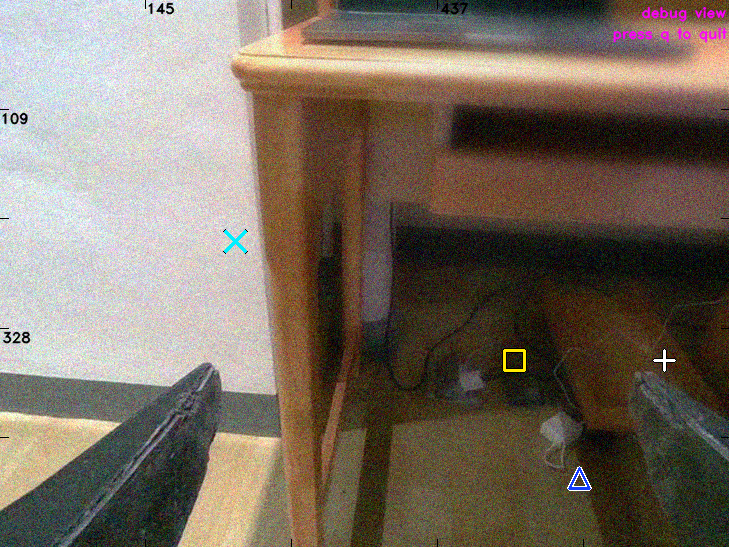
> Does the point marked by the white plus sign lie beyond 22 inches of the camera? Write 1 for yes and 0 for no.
1
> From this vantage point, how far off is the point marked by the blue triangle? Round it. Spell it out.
Thirty-five inches
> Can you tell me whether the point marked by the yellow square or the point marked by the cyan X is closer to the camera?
The point marked by the cyan X
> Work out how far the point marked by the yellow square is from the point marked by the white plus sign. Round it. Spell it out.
Twelve inches
